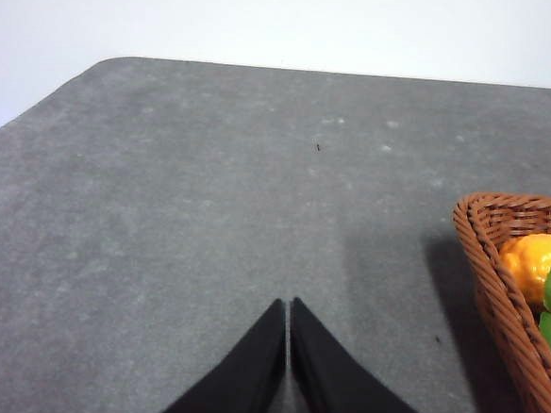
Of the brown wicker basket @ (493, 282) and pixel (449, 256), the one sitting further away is pixel (449, 256).
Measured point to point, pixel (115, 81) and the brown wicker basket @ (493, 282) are fifty-nine centimetres apart.
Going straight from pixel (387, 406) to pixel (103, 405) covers twenty centimetres.
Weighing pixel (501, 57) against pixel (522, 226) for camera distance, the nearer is pixel (522, 226).
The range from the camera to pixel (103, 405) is twenty-two centimetres.
